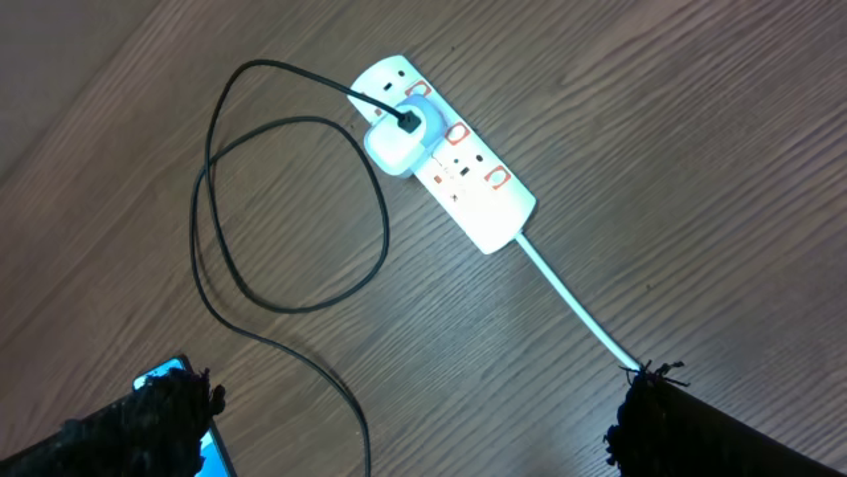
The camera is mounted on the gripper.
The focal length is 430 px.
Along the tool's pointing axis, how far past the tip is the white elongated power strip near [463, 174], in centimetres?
29.8 cm
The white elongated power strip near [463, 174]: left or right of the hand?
right
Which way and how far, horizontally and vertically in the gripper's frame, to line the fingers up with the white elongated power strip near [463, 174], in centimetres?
right: 3.7 cm; down: 3.7 cm
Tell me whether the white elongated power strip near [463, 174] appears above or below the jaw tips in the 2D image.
above
